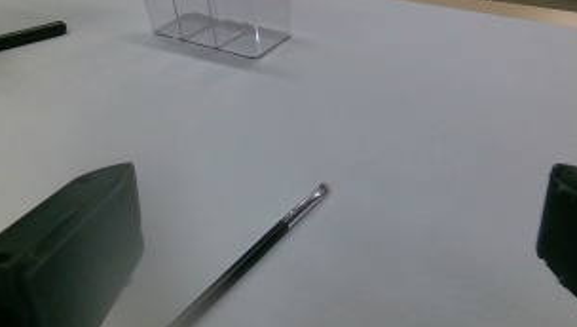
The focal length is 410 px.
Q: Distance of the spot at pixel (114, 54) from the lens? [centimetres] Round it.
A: I'd estimate 37cm.
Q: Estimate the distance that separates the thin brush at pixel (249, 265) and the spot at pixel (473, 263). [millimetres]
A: Best guess: 101mm.
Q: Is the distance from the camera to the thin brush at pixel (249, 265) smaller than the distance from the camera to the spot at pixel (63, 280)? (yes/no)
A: no
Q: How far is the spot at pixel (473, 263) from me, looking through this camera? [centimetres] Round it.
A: Maybe 18cm.
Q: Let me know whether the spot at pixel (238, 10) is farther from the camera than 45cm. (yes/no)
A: no
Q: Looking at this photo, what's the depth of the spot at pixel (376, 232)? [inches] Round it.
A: 8in or so.
